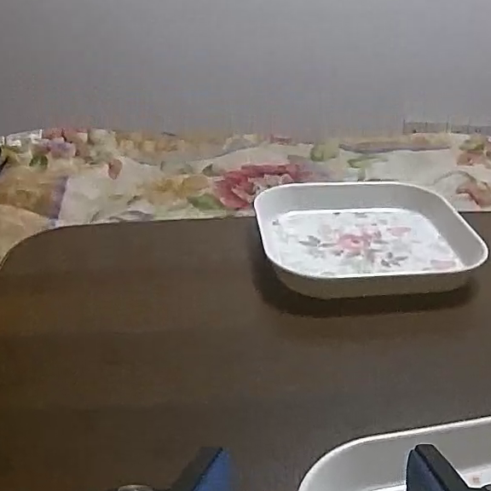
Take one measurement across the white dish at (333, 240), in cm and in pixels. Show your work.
Physical size ≈ 14.9 cm
Edges: (262, 243), (475, 233)
Size in the image = √((475 − 262)² + (243 − 233)²) = 213 px
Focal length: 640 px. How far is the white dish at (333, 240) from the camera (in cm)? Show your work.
Depth = focal length × physical size / size in the image = 640 × 14.9 / 213 = 44.8 cm
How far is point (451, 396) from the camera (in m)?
0.32
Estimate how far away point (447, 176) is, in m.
1.36
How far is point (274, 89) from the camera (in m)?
2.08
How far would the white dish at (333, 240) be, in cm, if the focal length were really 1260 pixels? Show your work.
Depth = focal length × physical size / size in the image = 1260 × 14.9 / 213 = 88.1 cm
